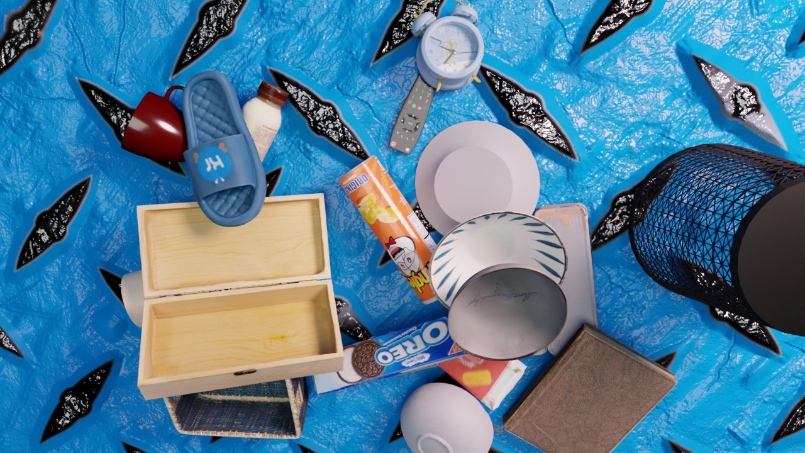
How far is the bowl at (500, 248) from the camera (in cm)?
76.3
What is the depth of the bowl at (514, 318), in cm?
72.5
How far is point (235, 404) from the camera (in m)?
0.790
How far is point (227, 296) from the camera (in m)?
0.725
